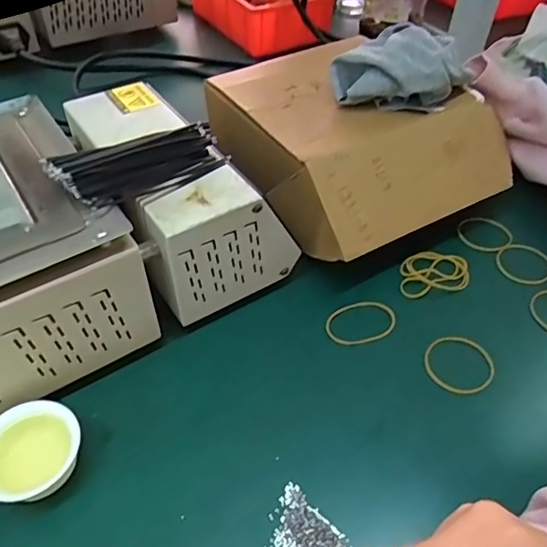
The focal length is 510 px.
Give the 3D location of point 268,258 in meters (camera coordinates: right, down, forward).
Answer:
(-0.003, -0.011, 0.357)

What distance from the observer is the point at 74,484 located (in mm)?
289

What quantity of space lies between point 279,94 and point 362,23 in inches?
14.12

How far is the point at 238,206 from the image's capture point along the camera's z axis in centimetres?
30.9

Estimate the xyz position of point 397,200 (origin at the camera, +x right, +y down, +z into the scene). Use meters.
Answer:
(0.093, -0.054, 0.378)

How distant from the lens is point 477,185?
402 millimetres

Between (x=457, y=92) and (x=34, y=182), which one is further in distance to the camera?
(x=457, y=92)

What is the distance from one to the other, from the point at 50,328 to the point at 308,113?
0.257 metres

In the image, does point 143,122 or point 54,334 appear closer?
point 54,334

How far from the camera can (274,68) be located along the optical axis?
461 millimetres

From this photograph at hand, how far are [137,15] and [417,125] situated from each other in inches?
17.67

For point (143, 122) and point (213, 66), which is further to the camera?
point (213, 66)

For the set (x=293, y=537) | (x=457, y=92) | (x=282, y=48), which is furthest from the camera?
(x=282, y=48)

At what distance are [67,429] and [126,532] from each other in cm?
6.4

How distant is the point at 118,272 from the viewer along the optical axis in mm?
287

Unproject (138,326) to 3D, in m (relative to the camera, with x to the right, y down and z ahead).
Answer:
(-0.086, 0.034, 0.323)

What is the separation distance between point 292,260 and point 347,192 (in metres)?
0.063

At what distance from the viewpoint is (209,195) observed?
31.4 cm

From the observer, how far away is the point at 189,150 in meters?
0.338

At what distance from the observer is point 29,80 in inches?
24.36

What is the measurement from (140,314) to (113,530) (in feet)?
0.398

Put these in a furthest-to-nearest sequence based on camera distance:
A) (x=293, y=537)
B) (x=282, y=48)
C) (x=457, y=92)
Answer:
(x=282, y=48) → (x=457, y=92) → (x=293, y=537)

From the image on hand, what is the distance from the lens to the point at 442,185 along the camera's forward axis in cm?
39.1
